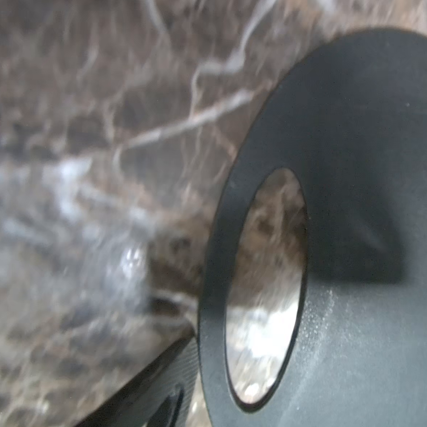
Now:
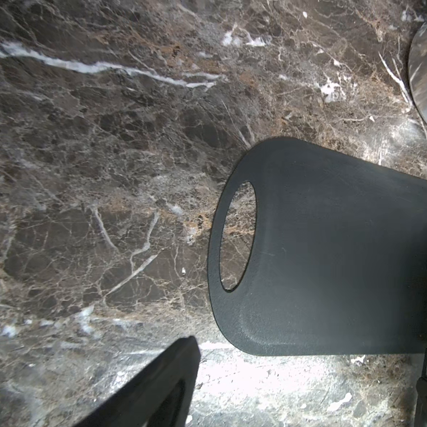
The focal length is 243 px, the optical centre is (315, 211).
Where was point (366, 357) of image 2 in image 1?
out of view
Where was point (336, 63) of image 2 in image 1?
out of view
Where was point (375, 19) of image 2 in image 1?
out of view
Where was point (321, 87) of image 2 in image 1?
out of view
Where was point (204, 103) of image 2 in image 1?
out of view
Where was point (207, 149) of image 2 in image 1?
out of view
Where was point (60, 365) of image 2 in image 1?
out of view
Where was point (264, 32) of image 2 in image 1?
out of view
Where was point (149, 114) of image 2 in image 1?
out of view
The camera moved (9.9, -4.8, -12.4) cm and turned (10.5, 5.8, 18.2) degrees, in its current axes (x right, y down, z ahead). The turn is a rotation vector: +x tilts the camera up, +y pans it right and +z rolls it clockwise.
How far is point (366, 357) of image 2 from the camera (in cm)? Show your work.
Same point in image 1: out of view, so can't triangulate
Estimated depth ≈ 28.0 cm
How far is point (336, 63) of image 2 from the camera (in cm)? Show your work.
Same point in image 1: out of view, so can't triangulate
Estimated depth ≈ 29.2 cm
